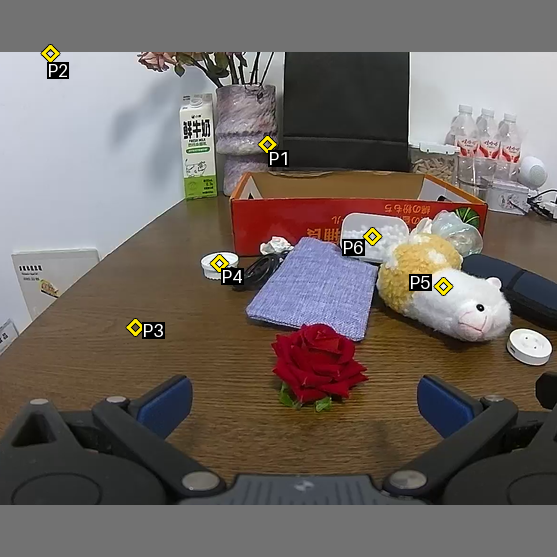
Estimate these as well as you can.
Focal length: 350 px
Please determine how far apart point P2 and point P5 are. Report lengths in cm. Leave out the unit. 114.9
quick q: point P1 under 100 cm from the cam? yes
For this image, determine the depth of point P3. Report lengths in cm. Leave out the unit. 29.9
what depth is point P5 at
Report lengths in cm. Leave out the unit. 25.4
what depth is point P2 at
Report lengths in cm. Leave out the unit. 71.8
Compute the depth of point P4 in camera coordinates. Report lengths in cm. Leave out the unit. 37.9
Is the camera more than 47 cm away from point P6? no
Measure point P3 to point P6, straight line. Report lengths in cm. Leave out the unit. 23.3
